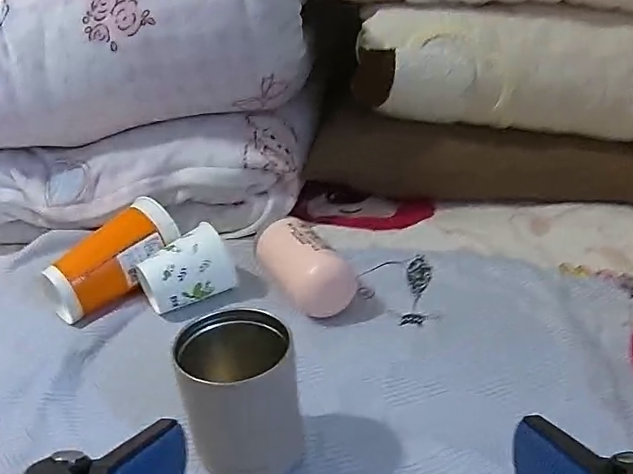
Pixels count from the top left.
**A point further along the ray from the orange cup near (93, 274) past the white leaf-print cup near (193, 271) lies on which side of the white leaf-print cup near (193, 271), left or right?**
Right

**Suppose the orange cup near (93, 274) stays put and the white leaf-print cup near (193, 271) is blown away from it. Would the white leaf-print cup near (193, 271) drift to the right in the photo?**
Yes

